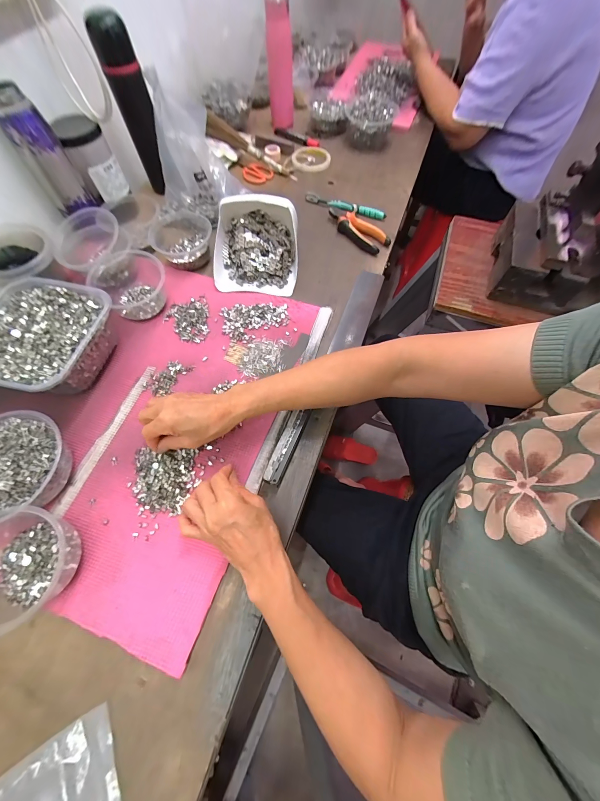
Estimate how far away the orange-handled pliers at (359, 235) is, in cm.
59.3
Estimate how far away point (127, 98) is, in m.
0.529
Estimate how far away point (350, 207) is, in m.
0.628
